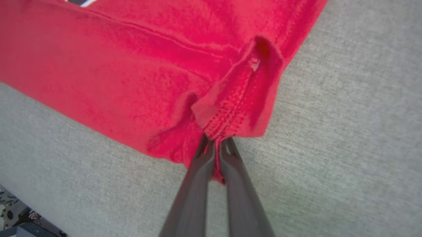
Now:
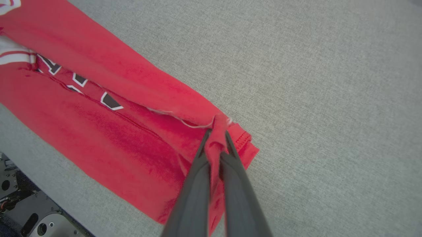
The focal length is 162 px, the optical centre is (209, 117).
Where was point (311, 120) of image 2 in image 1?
[388, 63]
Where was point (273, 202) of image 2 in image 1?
[329, 214]
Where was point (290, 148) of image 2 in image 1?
[354, 122]
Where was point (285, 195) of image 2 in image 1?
[349, 201]
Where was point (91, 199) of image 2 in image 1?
[78, 224]
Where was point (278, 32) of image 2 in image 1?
out of view
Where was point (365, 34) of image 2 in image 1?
out of view
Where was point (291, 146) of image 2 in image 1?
[356, 117]
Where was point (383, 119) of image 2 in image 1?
out of view
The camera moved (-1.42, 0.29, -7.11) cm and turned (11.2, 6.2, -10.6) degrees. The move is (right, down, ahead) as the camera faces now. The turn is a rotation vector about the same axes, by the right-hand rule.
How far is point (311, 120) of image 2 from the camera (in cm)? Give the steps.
In image 1: (388, 63)
Lens distortion: too large to triangulate
Depth ≈ 16.9 cm
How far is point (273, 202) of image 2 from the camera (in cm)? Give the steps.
In image 1: (329, 214)
Lens distortion: small
Without the rotation = (329, 214) rotated by (-11.2, -6.2, 10.6) degrees = (296, 276)
Disparity in y = 276 - 202 = 74 px
Pixels from centre = 276 - 117 = 159 px
Depth = (focal length × move down - pixels from centre × move ahead) / disparity = (162 × 0.29 - 159 × (-7.11)) / 74 = (46.98 - (-1130.49)) / 74 = 1177.47 / 74 = 15.9 cm
